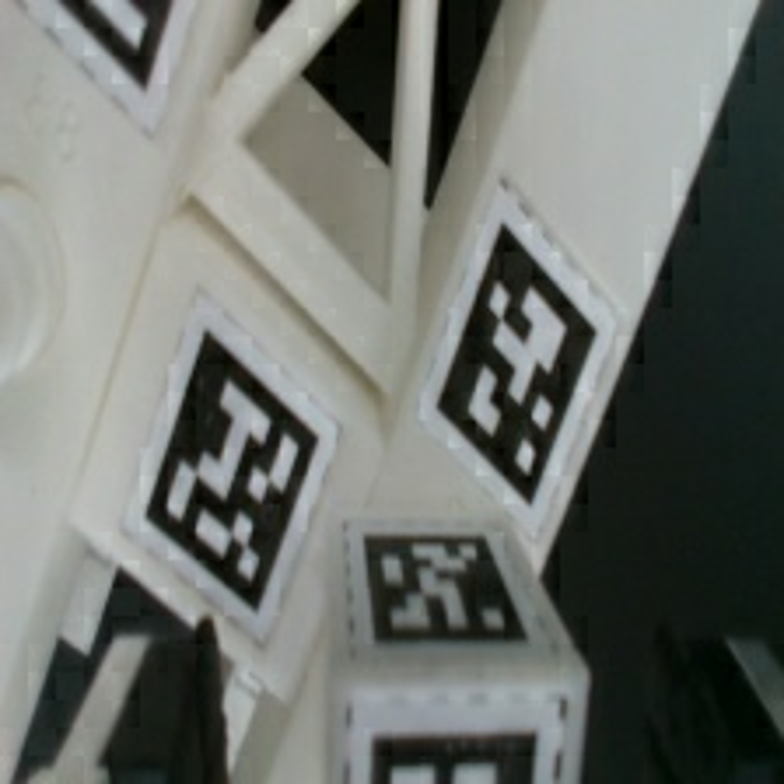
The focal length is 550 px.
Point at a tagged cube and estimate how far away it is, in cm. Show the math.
Position in the image: (453, 663)
Endpoints: (334, 652), (575, 652)
Apparent size = 575 - 334 = 241 px
Actual size ≈ 2.9 cm
Distance from the camera = focal length × actual size / apparent size = 550 × 2.9 / 241 = 6.6 cm
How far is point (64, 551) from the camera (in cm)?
9.4
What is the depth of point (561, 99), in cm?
9.3
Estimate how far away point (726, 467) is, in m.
0.210
